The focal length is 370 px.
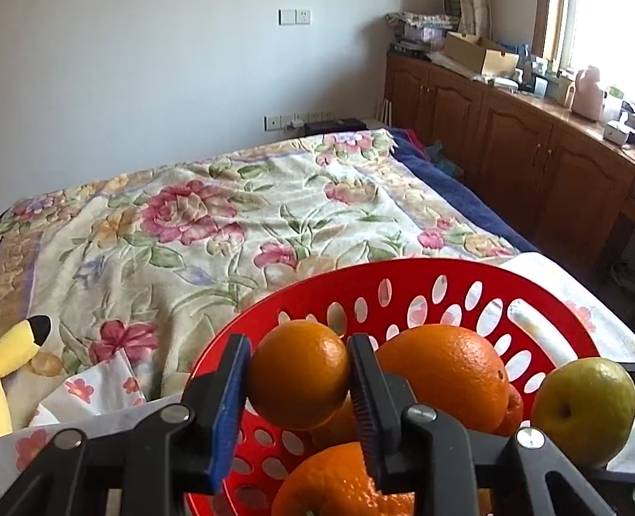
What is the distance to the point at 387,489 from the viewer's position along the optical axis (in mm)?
67

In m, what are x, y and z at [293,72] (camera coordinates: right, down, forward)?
(-0.120, -0.995, 1.773)

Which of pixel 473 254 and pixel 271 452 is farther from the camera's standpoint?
pixel 473 254

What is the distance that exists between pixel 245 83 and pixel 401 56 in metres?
0.884

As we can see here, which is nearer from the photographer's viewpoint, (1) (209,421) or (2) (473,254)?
(1) (209,421)

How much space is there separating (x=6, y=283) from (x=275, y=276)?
0.649 metres

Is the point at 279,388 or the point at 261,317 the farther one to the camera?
the point at 261,317

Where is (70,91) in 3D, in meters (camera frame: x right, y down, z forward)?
(-1.184, -0.805, 1.325)

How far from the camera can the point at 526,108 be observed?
120.0cm

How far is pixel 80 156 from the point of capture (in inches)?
61.05

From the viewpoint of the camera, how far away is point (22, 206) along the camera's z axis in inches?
34.19

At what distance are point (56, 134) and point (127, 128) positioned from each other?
39.3 centimetres

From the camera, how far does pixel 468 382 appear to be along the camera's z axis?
15.0 centimetres

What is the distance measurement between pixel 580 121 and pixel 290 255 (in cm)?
124.5

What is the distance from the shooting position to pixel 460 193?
3.519ft

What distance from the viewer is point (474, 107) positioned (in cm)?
146.1

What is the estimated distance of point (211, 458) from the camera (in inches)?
2.71
